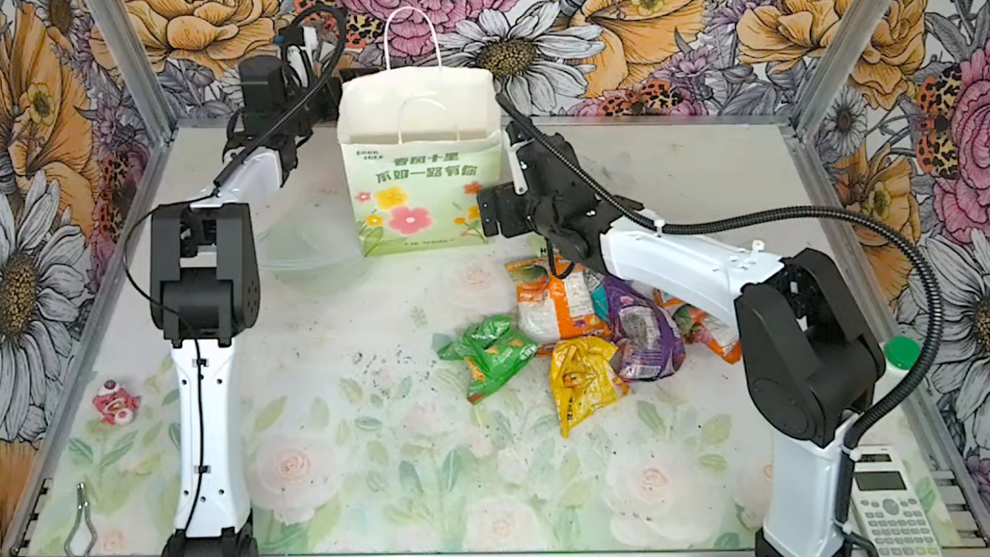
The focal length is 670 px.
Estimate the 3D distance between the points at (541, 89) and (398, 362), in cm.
56.4
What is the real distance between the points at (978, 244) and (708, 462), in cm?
45.0
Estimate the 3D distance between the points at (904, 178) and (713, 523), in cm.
59.2
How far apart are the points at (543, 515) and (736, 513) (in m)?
0.234
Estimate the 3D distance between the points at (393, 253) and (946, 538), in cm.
78.7
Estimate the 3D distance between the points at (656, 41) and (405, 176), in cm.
52.1
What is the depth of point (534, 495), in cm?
83.0
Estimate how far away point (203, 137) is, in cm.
123.4
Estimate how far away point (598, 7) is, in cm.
109.3
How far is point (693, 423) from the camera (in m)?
0.888
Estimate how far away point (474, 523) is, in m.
0.815
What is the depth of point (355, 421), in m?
0.893
